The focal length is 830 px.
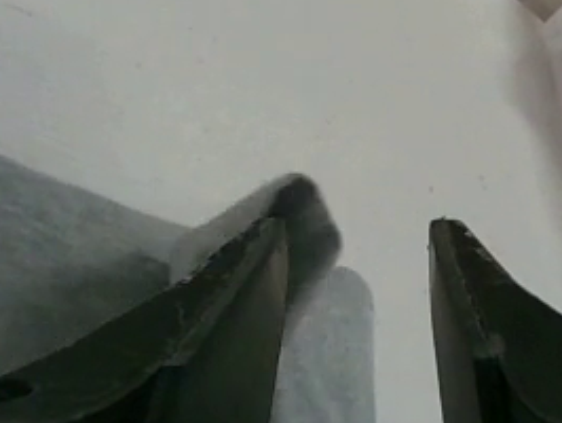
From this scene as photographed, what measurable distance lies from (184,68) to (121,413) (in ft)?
1.13

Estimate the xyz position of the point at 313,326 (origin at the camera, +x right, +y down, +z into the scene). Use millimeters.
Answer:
(17, 56, 408)

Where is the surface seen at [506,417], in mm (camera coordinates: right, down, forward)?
(20, 18, 71)

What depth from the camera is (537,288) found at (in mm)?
613

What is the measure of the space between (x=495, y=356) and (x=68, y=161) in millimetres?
277

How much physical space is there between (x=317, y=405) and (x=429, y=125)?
24.8 cm

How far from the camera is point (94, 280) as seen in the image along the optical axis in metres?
0.33

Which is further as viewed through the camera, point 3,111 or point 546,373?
point 3,111

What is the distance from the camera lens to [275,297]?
150 millimetres

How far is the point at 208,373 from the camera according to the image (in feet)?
0.32

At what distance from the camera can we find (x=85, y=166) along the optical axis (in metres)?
0.34

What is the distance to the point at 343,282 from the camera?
44.0cm

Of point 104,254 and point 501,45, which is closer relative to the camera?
point 104,254

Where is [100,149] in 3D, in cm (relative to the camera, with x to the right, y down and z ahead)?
(-7.4, -2.6, 35.1)

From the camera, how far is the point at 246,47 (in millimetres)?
443

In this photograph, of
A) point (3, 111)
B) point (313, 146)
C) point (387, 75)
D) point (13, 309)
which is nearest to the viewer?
point (13, 309)

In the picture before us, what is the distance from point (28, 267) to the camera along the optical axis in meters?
0.31

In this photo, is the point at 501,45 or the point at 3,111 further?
the point at 501,45

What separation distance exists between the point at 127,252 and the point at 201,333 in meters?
0.25

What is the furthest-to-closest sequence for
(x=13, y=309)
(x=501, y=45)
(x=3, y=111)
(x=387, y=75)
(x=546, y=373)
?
(x=501, y=45) → (x=387, y=75) → (x=3, y=111) → (x=13, y=309) → (x=546, y=373)

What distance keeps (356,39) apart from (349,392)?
0.23 metres

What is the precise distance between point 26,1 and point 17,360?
0.15 metres

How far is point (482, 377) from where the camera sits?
0.269 feet
